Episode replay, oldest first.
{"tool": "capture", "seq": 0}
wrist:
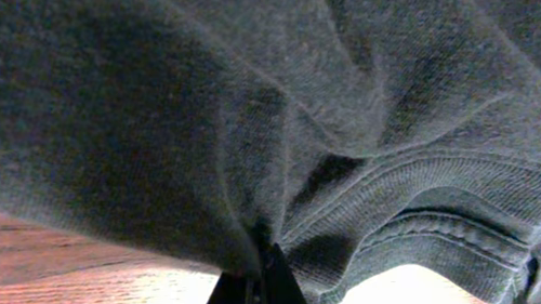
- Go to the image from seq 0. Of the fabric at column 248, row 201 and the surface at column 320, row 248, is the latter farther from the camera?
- yep
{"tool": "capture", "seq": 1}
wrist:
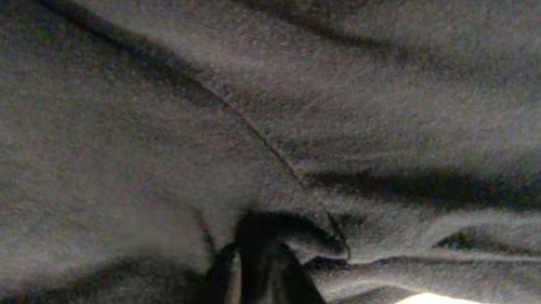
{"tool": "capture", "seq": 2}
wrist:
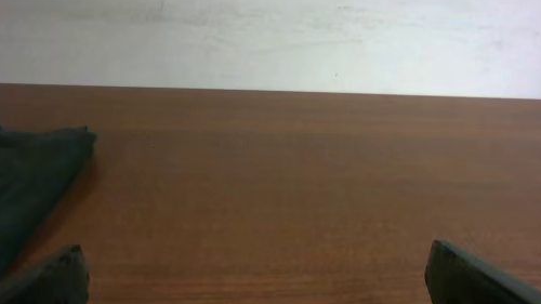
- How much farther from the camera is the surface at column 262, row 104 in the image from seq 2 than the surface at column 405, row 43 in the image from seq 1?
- 49.3 centimeters
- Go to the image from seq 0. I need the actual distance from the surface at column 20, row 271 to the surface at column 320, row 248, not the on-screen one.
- about 8.0 centimeters
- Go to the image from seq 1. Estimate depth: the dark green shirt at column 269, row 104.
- about 9.2 centimeters
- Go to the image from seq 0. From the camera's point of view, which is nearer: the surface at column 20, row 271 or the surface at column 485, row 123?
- the surface at column 20, row 271
